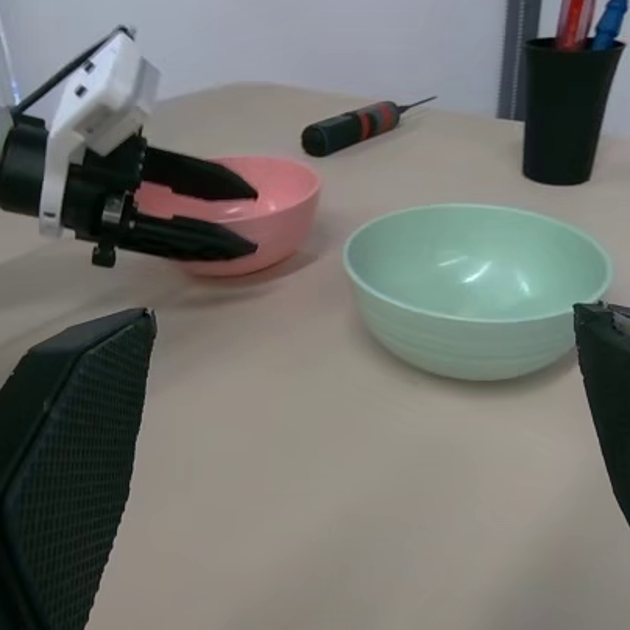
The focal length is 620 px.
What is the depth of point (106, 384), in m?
0.080
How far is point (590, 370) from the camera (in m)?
0.094
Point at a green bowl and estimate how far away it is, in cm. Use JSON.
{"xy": [473, 279], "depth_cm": 35.0}
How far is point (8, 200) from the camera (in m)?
0.318
